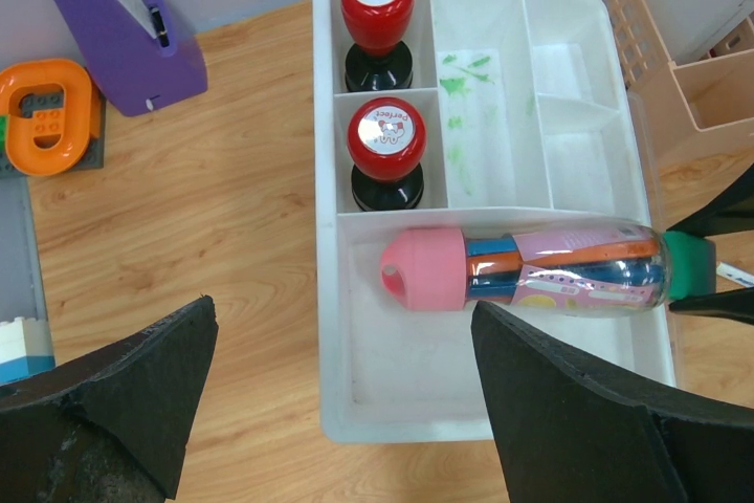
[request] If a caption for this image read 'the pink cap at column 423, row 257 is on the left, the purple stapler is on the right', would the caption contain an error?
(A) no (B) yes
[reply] B
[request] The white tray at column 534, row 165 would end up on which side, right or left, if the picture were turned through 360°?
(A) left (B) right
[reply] B
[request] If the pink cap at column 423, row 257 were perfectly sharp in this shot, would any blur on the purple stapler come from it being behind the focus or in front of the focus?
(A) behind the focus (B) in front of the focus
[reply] A
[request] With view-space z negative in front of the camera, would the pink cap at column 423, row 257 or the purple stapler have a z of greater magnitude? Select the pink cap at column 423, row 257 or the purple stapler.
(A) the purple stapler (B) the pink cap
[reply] A
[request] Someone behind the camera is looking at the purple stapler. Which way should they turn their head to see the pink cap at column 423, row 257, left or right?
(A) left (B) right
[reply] B
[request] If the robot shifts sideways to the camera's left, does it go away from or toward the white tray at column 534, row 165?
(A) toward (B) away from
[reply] B
